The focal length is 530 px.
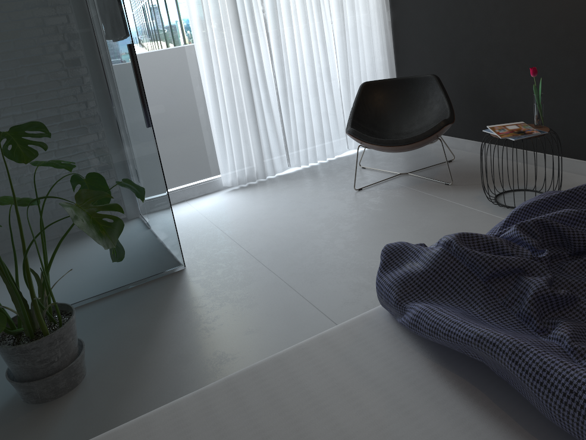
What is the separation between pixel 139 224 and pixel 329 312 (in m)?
1.16

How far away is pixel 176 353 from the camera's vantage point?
2297mm

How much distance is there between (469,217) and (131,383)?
203cm

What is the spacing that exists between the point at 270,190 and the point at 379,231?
126 cm

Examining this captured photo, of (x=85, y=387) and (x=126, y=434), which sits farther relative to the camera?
(x=85, y=387)

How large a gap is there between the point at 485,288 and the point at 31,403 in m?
1.79

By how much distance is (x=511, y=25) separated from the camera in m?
3.50

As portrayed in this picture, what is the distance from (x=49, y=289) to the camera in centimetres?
206

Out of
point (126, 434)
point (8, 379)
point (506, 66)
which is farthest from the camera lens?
point (506, 66)

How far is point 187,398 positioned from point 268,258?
1684mm

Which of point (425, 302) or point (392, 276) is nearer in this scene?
point (425, 302)

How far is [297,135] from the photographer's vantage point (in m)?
4.44

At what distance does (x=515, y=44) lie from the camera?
11.6 feet

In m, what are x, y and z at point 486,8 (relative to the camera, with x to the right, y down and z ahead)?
(1.39, -1.51, 3.64)

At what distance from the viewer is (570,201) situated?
163 cm

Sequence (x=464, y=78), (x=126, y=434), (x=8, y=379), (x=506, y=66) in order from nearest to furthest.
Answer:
1. (x=126, y=434)
2. (x=8, y=379)
3. (x=506, y=66)
4. (x=464, y=78)

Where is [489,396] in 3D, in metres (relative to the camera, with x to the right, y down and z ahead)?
(0.43, 0.38, 1.19)

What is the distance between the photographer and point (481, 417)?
3.73ft

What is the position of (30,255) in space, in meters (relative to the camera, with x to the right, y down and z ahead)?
(-1.31, 0.17, 2.66)

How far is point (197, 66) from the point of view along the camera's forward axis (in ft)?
13.2

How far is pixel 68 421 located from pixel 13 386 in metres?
0.29

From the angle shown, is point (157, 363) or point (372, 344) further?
point (157, 363)

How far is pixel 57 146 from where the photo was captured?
2570 millimetres
